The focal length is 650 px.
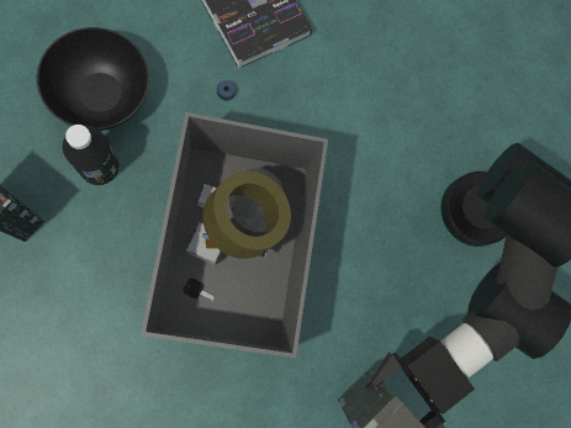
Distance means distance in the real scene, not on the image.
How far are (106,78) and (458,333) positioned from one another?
2.190ft

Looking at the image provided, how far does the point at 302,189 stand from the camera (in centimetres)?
106.0

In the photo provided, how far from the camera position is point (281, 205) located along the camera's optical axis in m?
0.904

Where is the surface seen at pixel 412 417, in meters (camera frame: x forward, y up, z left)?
(0.779, -0.242, -0.152)

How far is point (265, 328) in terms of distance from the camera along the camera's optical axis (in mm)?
1019

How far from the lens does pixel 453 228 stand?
1.057 meters

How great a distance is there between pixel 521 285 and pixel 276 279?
1.235 feet

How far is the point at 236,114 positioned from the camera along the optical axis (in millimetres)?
1070

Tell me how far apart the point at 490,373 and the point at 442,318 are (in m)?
0.116

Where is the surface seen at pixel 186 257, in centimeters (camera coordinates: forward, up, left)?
(102.1, -6.6, 15.3)

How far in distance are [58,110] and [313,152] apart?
39.5cm

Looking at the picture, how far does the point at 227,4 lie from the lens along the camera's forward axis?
106.9 cm

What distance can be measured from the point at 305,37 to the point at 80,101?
1.265ft

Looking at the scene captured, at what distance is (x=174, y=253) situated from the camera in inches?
40.16

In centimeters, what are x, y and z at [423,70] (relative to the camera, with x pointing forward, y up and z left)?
(112.4, 25.2, -24.3)

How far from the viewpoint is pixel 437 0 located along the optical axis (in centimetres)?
115.0

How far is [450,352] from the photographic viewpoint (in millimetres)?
862
